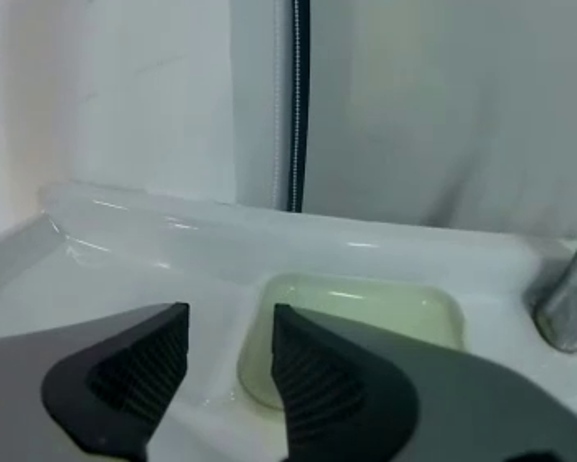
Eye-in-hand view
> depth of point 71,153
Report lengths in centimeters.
About 21.2 centimeters
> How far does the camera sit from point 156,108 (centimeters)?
About 16.4 centimeters
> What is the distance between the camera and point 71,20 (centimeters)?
About 12.5 centimeters
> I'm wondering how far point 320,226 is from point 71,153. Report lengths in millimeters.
About 292 millimeters
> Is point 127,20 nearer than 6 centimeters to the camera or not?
No
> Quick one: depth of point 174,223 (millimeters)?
About 193 millimeters
